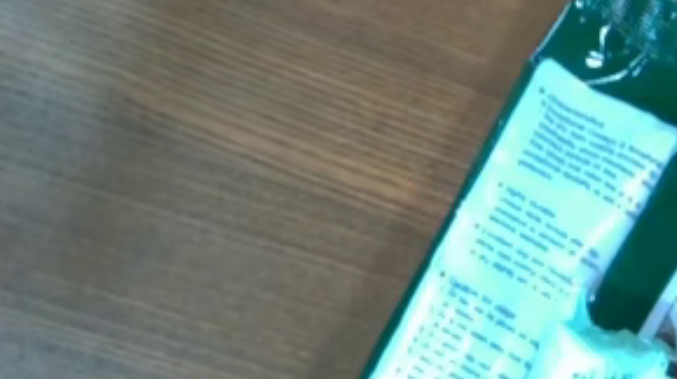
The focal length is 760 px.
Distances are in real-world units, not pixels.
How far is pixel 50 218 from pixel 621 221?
18.4 centimetres

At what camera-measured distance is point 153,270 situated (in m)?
0.251

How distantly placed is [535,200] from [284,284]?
8.5 centimetres

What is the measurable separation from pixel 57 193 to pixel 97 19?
0.196ft

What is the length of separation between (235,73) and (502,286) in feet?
0.364

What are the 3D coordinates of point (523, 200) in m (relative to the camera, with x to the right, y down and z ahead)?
(0.058, 0.003, 0.238)

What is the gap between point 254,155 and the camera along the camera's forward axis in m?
0.253

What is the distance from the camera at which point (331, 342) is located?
25.1cm

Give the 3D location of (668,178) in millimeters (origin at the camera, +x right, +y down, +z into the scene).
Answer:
(105, -3, 241)

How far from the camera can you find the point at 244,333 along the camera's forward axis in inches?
9.88

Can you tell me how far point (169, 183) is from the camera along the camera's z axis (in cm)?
25.2

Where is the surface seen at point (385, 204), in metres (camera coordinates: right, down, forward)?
(0.016, 0.005, 0.254)

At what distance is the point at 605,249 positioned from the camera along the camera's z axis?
239 mm

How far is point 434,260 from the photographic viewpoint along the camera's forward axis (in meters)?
0.238

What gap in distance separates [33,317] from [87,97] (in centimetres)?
7.4

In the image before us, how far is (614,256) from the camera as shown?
0.239m

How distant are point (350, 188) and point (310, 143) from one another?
20 millimetres

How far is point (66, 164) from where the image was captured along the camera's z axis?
0.827 feet
